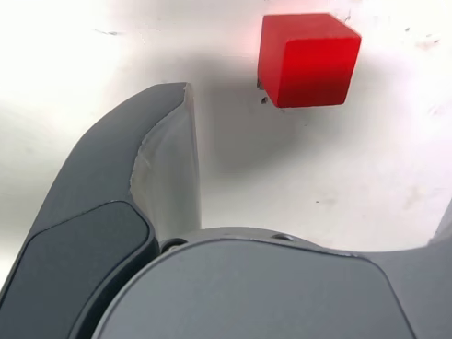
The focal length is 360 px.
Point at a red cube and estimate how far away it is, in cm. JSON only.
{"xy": [307, 50], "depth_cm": 17.9}
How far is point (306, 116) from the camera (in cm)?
25.0
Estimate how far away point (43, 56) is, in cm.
20.8
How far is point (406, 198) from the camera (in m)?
0.308
